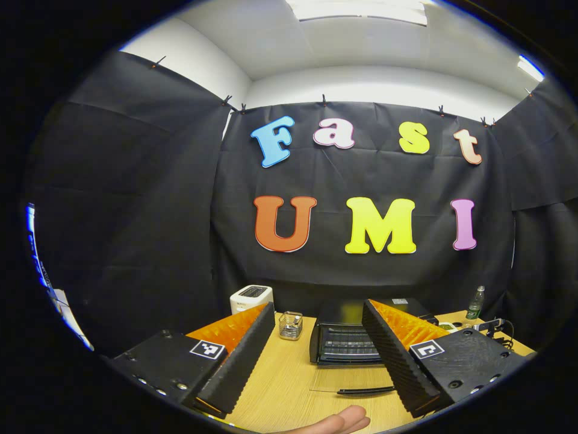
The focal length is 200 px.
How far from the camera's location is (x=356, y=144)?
89.6 centimetres

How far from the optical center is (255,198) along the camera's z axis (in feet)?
3.152

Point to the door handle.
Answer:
(360, 391)

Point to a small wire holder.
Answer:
(290, 325)

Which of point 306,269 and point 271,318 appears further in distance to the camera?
point 306,269

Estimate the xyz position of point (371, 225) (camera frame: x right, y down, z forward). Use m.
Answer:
(0.365, 0.041, 0.795)

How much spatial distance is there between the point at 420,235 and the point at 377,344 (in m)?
0.820

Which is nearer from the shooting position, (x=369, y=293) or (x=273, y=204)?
(x=369, y=293)

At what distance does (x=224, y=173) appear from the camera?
0.986m

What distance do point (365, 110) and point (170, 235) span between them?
1.277m

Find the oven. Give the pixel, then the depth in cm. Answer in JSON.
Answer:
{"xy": [347, 346], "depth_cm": 42.6}

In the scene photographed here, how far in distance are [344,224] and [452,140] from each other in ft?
2.837

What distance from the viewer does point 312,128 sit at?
0.963 meters

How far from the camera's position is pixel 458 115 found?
0.710 metres

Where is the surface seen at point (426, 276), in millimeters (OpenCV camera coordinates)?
(603, 306, 661)

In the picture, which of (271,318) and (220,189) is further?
(220,189)

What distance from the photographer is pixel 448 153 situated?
0.718 meters

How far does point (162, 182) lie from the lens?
72.1 centimetres

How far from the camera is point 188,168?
32.66 inches

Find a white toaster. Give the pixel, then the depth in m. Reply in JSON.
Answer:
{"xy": [251, 296], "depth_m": 0.613}

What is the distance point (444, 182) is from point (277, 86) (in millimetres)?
1648
